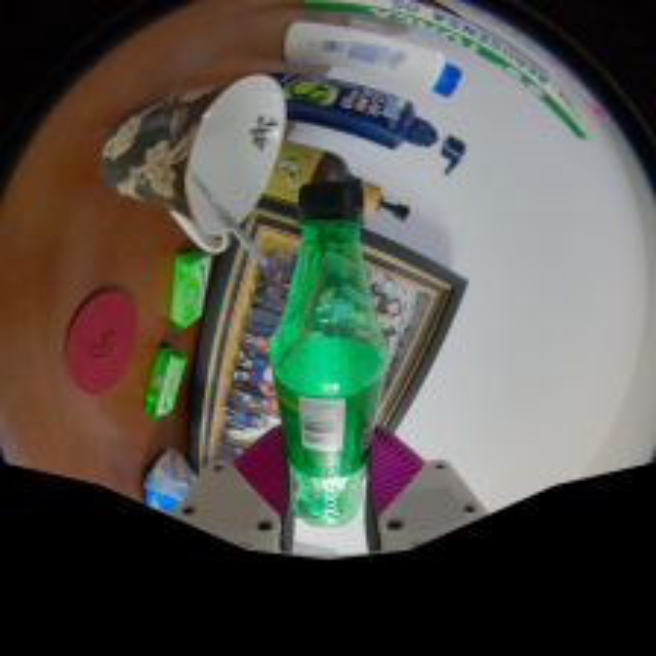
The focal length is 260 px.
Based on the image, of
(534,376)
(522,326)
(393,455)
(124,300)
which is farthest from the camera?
(534,376)

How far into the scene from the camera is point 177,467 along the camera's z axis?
28.6 cm

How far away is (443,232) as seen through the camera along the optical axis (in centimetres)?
39.0

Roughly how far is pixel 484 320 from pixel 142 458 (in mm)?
614

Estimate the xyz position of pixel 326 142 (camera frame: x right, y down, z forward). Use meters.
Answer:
(-0.003, -0.314, 0.351)

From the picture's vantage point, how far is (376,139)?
8.28 inches

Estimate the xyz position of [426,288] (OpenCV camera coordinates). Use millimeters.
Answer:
(146, -58, 362)

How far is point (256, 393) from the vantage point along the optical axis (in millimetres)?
386

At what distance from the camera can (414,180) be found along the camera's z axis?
1.200ft

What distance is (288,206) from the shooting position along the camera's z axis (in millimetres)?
292

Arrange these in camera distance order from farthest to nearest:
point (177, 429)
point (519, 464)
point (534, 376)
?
point (519, 464)
point (534, 376)
point (177, 429)

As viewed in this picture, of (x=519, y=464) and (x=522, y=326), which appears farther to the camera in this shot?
(x=519, y=464)

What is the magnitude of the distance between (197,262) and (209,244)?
0.089m

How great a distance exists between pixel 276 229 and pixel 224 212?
19.4cm

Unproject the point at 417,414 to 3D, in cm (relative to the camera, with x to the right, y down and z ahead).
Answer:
(18.4, 18.0, 48.7)

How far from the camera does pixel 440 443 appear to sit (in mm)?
511

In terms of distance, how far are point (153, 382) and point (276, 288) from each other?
201 millimetres

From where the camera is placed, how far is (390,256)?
329 mm

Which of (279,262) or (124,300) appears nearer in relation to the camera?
(124,300)

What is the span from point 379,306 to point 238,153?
0.286 m

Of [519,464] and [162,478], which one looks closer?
[162,478]

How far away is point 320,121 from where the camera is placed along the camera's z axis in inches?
8.15

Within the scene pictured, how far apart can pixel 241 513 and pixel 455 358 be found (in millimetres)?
473
